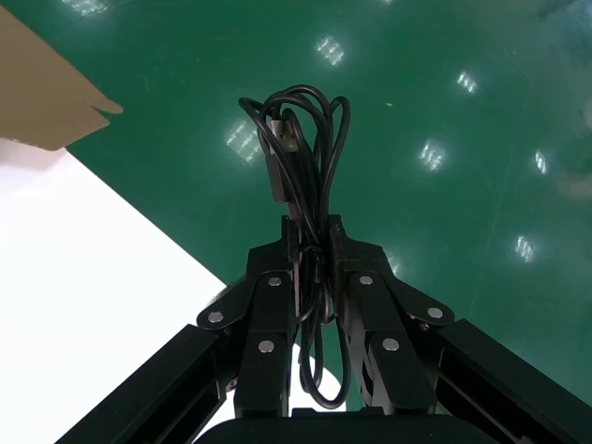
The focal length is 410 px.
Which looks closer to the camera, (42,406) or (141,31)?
(42,406)

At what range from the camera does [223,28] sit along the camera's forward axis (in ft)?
2.064

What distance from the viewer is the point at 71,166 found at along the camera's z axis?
442 millimetres

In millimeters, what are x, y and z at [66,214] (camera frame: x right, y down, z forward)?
(-243, -8, 423)

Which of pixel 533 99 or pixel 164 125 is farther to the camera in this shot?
pixel 533 99

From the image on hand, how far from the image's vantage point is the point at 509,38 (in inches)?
36.81

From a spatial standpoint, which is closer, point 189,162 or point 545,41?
point 189,162

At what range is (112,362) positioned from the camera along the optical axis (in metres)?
0.402

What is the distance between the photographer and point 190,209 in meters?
0.504

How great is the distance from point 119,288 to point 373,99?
551 mm

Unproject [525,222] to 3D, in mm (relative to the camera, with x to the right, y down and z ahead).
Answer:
(456, 1, 817)

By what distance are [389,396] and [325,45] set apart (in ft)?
2.461

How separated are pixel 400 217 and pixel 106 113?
0.469 meters

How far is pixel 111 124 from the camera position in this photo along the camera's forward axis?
48.3cm

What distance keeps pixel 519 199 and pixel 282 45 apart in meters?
0.554

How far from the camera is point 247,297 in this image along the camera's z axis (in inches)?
4.31

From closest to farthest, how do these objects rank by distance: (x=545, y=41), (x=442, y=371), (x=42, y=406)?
(x=442, y=371), (x=42, y=406), (x=545, y=41)

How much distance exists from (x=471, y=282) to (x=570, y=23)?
2.574 feet

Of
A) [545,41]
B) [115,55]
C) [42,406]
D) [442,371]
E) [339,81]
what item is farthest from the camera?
[545,41]

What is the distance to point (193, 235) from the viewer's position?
19.49 inches

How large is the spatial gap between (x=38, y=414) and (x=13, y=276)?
0.130m

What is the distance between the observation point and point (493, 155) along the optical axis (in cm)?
84.0

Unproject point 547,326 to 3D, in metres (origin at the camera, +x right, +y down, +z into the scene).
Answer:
(0.460, 0.191, 0.750)
